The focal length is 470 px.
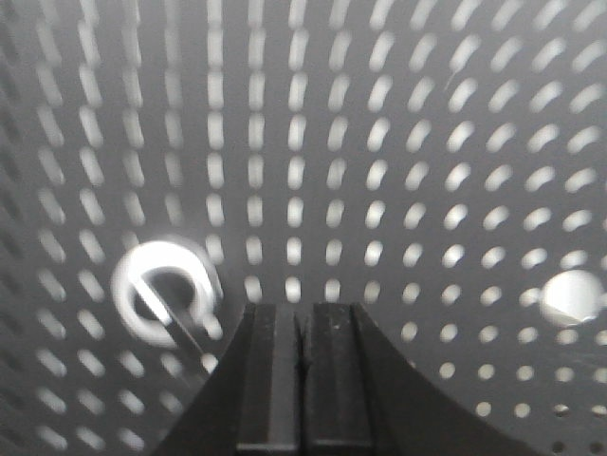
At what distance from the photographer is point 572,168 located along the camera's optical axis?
0.594 feet

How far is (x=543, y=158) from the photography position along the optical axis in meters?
0.181

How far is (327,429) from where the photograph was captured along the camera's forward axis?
0.070 metres

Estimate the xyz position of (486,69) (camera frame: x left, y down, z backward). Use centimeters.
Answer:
(-7.0, -5.4, -17.9)

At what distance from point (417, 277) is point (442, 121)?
0.061 m

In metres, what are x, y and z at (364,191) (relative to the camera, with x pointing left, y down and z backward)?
(-0.024, -0.008, -0.182)

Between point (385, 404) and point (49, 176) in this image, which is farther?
point (49, 176)

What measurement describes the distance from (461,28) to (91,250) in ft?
0.542

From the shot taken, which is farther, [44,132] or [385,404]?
[44,132]

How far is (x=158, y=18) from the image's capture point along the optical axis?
0.177 m

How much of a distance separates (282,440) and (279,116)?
0.134m

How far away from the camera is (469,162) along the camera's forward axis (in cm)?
18.1

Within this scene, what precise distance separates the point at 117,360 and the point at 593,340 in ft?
0.614

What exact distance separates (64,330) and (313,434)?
15.2 cm

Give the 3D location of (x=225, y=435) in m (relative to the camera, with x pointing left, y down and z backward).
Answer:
(0.011, 0.031, -0.066)

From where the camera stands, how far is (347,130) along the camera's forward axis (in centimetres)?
18.1

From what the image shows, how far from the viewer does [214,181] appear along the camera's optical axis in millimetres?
183

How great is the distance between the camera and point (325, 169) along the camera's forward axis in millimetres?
183

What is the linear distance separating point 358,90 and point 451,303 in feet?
0.297

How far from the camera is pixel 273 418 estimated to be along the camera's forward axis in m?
0.071

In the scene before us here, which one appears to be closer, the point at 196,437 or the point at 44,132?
the point at 196,437
